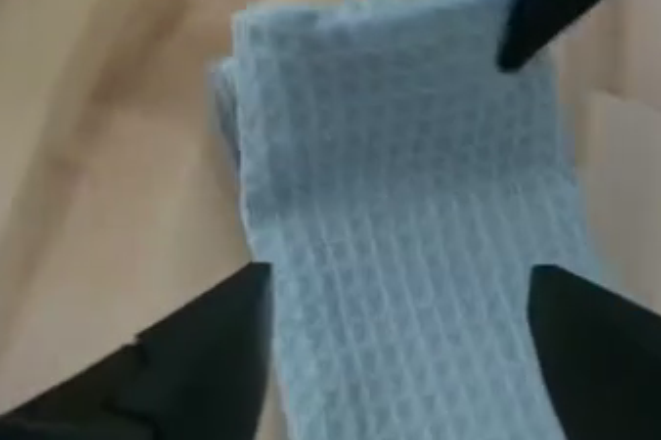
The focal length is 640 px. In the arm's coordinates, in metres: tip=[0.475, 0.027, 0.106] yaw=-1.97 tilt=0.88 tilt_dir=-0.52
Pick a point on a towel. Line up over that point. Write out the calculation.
Towel: at (399, 145)
Where the gripper would land: (340, 392)
Offset right in the image ≈ 0.012 m
Offset up in the image ≈ 0.066 m
Image right, in the arm's axes = (cos(yaw), sin(yaw)) = (cos(-1.97), sin(-1.97)) = (-0.389, -0.921)
Image up, in the arm's axes = (-sin(yaw), cos(yaw)) = (0.921, -0.389)
Move = offset right × image right + offset up × image up = 0.012 × (-0.389, -0.921) + 0.066 × (0.921, -0.389) = (0.056, -0.037) m
New position = tip + move = (0.475, 0.027) + (0.056, -0.037) = (0.531, -0.010) m
Length of the move = √(0.056² + (-0.037)²) = 0.067 m
Lined up to begin with (within 0.02 m)? 0.067 ≥ 0.02, so no
